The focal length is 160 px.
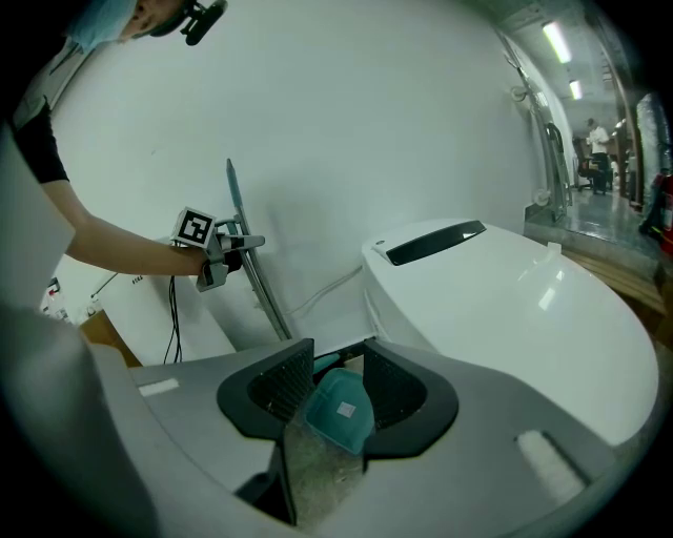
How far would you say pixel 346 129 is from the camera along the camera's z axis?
0.388m

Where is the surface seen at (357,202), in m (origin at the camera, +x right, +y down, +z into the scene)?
(0.060, -0.185, 0.459)

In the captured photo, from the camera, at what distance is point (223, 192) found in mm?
375

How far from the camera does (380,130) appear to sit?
40.5cm

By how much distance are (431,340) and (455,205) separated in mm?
616

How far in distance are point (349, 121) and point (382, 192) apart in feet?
0.801

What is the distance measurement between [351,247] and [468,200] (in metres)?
0.557

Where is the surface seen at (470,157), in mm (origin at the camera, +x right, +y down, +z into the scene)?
(571, -457, 483)

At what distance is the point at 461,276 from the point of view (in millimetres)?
216

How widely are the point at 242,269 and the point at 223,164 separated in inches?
12.56

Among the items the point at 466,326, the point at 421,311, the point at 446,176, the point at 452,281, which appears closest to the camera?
the point at 466,326

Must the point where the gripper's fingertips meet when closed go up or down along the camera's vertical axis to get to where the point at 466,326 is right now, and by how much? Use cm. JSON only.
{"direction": "down", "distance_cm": 2.1}

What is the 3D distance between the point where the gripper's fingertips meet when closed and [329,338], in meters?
0.545

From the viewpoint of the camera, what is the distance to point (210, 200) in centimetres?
37.2

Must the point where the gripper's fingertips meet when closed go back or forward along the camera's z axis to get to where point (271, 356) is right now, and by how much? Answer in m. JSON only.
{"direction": "back", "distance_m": 0.031}

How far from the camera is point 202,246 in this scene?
0.778 ft

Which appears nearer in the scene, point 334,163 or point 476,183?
point 334,163

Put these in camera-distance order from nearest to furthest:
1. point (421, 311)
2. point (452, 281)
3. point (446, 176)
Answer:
point (421, 311) < point (452, 281) < point (446, 176)

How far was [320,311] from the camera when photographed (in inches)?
21.52

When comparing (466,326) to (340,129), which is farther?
(340,129)

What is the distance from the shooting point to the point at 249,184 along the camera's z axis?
386mm

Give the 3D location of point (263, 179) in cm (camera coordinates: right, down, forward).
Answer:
(-20.6, -23.6, 39.0)

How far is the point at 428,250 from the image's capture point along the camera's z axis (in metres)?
0.289

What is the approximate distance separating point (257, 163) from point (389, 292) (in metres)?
0.466

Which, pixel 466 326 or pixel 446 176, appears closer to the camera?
pixel 466 326

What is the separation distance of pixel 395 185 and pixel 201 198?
60.0 cm

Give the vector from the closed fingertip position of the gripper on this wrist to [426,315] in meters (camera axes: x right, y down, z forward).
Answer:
(0.121, 0.014, 0.076)
